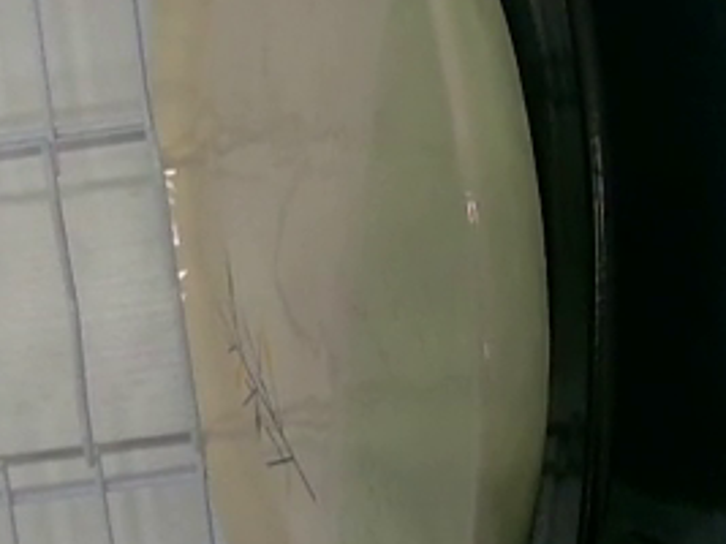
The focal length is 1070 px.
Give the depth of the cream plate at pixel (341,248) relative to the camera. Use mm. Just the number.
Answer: 202
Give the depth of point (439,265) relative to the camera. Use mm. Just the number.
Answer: 160
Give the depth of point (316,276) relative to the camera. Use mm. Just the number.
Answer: 219
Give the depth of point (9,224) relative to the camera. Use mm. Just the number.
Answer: 344
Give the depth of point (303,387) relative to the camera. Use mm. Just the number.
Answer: 238
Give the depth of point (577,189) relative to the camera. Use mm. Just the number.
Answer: 155
